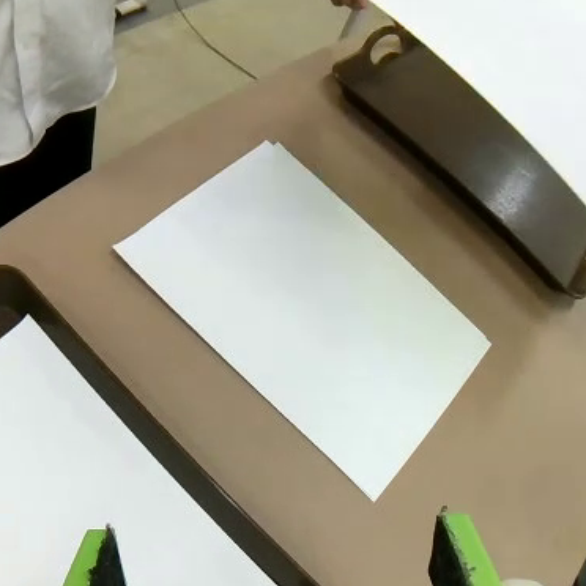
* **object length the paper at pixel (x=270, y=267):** 0.299 m.
